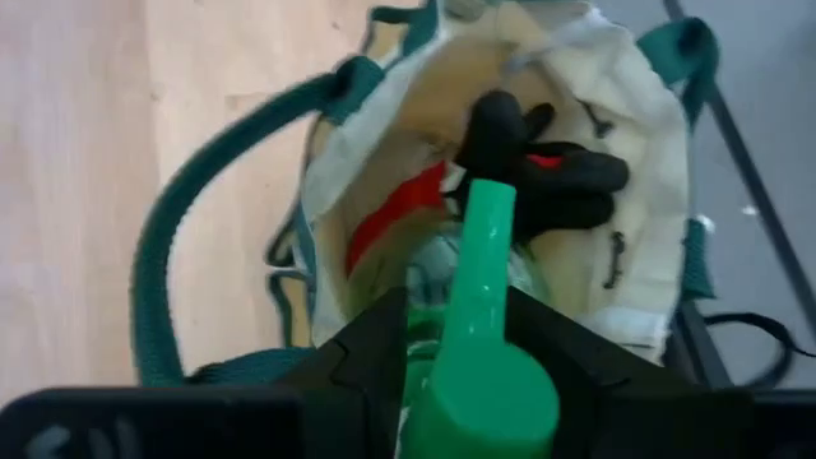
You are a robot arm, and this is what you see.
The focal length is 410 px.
(1) Up or down in my own frame, to aim at the red-black glove at (542,166)?
Options: down | up
Solution: up
(2) How far apart sideways are the gripper tips and the red-black glove at (542,166), and in what direction?
Options: 4.8 cm right | 4.8 cm left
Solution: 4.8 cm right
(3) What is the forward (approach-axis) distance from the jaw tips to the red-black glove at (542,166)?
Options: 8.4 cm | 5.0 cm
Solution: 8.4 cm
